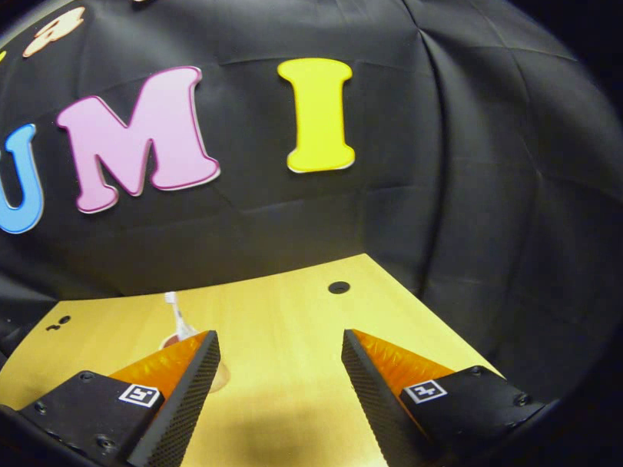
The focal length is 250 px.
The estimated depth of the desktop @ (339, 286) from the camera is 58.7 cm.
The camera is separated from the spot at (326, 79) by 46.2 cm.
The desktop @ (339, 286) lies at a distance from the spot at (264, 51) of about 64.3 cm.
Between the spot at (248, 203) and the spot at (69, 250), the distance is 54.5 cm.
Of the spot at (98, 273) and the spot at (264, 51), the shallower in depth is the spot at (264, 51).
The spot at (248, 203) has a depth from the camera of 56.1 cm.
